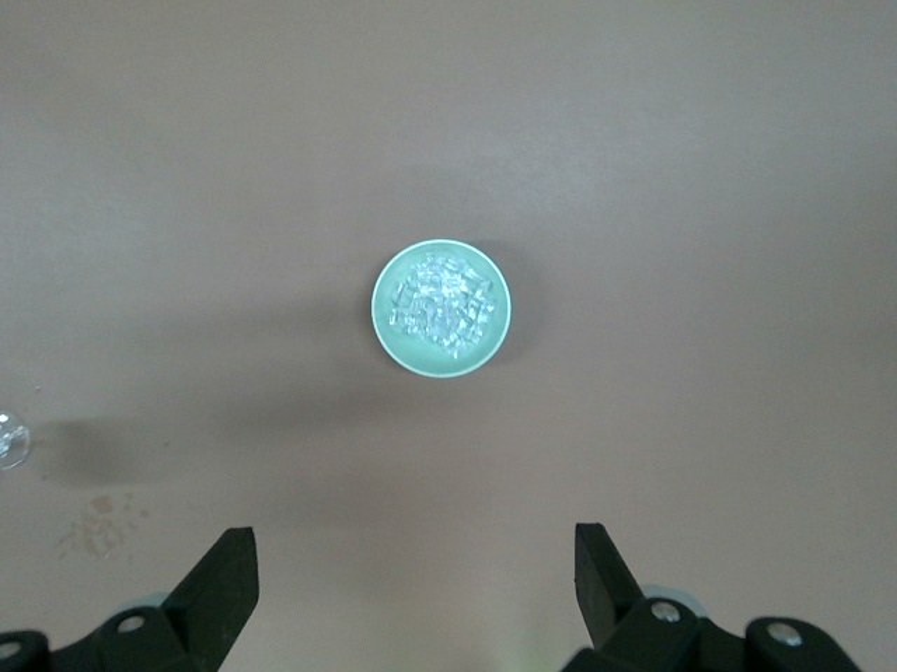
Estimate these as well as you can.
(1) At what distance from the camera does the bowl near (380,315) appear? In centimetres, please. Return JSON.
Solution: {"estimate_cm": 54.0}
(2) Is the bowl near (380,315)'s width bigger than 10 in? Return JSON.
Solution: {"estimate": false}
